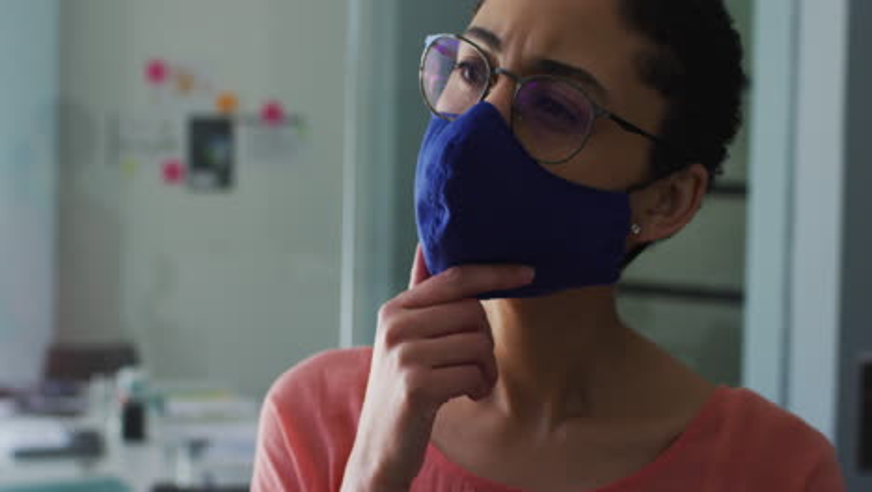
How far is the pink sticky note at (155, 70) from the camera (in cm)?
416.4
